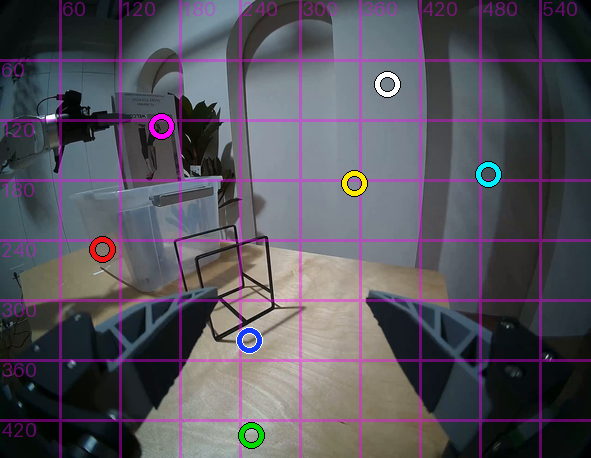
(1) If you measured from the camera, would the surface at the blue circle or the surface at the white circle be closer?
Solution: The surface at the blue circle, I think.
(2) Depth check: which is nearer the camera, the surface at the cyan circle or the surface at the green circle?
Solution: The closer one is the surface at the green circle.
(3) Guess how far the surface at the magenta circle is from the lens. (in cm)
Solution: The surface at the magenta circle sits about 54.0 cm away.
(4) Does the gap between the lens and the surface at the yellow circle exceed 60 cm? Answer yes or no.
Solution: Yes.
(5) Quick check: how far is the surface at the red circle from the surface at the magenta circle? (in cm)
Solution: ~35.5 cm
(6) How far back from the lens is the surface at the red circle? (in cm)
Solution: 52.2 cm, roughly.
